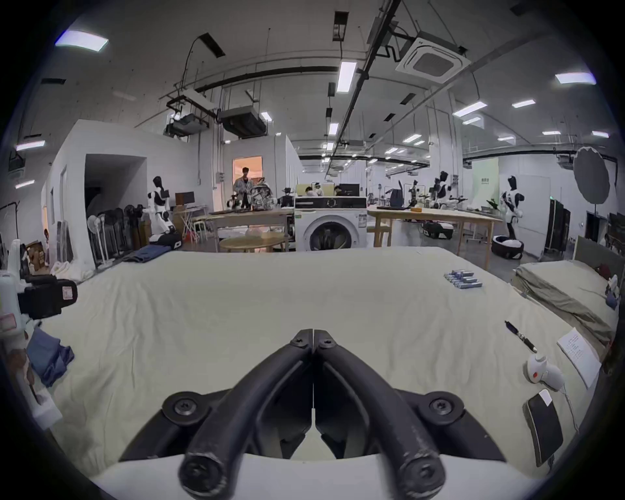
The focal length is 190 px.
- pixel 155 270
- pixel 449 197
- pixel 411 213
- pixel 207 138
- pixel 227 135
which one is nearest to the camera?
pixel 155 270

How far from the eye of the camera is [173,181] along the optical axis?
4.270m

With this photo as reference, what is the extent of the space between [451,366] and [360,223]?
4.270 feet

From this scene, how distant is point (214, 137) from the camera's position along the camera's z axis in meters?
4.921

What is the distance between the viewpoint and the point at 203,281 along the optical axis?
2.026ft

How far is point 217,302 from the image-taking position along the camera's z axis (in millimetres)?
493

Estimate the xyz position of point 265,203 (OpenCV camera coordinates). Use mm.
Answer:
(-442, -437, 1657)

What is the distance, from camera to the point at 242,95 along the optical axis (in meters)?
4.687

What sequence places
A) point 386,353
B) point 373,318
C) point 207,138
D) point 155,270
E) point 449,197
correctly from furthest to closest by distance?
1. point 207,138
2. point 449,197
3. point 155,270
4. point 373,318
5. point 386,353

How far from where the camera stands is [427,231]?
376.5 cm

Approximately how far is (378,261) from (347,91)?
4488mm

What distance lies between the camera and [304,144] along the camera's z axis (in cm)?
693.5

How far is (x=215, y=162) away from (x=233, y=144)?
101.5cm

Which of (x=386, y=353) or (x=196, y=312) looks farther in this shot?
(x=196, y=312)

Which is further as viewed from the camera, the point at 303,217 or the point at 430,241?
the point at 430,241

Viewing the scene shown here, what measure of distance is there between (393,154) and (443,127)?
255.7cm

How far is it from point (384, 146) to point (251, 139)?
5.378 metres

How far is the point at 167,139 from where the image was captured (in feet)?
12.218

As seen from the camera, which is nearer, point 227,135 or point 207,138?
point 207,138

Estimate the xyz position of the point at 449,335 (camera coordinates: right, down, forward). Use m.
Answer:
(0.314, 0.196, 0.318)

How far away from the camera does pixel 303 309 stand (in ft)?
1.558

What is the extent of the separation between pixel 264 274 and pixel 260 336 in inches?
13.48

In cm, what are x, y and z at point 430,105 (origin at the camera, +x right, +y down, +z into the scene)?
(419.2, -516.1, 434.6)
